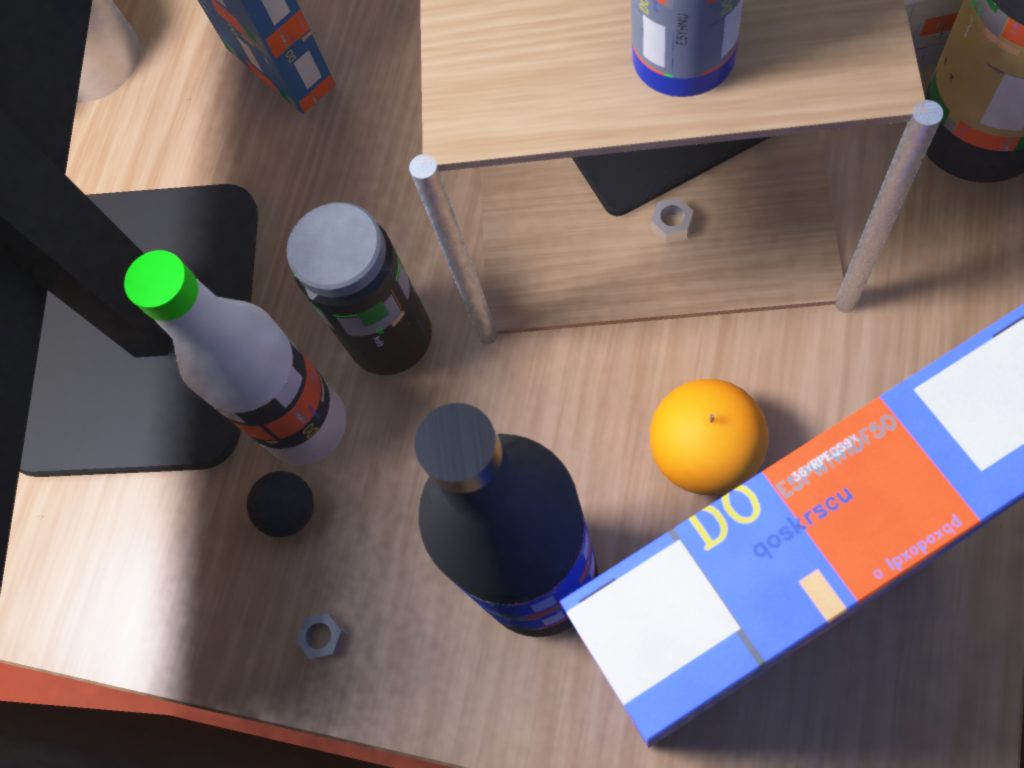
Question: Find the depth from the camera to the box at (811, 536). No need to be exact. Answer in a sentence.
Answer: The z-distance from the camera to the box at (811, 536) is 36 cm.

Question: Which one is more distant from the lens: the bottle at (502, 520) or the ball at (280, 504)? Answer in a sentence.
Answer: Comparing how far the bottle at (502, 520) and the ball at (280, 504) are from the camera, the farther is the ball.

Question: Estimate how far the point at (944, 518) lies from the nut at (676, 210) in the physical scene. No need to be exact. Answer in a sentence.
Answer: Taking depth into account, the nut at (676, 210) and the point at (944, 518) are 40 cm apart.

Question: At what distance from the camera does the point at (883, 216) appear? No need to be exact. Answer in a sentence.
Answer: The point at (883, 216) sits 57 cm from the camera.

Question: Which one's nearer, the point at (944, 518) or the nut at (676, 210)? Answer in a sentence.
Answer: Measured from the camera, the closer of the point at (944, 518) and the nut at (676, 210) is the point at (944, 518).

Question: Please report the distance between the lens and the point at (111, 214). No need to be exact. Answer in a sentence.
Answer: Along the camera's viewing axis, the point at (111, 214) is 78 cm out.

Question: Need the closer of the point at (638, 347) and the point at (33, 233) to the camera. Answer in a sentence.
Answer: Of the point at (33, 233) and the point at (638, 347), the one nearer the lens is the point at (33, 233).

